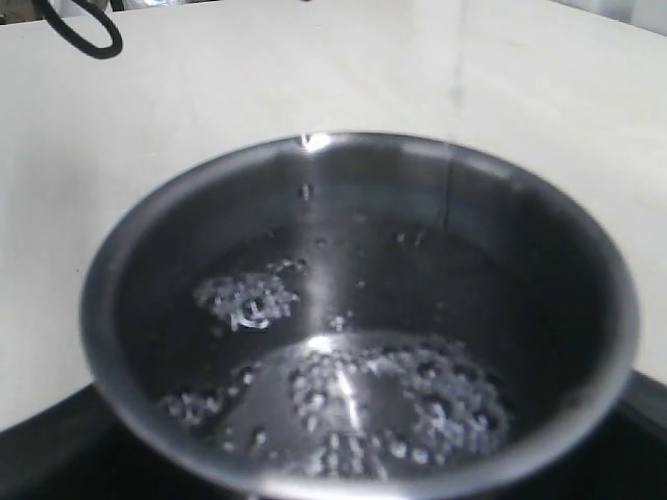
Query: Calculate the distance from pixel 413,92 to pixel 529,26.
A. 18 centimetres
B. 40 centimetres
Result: A
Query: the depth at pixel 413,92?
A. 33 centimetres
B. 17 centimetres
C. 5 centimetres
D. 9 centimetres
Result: A
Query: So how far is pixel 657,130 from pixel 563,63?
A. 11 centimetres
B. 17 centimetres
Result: A
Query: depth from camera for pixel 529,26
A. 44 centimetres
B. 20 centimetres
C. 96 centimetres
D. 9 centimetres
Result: A
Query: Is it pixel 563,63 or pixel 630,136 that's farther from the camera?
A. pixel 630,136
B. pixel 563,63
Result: B
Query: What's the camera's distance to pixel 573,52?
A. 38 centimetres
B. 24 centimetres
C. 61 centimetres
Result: A
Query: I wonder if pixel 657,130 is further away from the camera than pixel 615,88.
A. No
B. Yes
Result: A
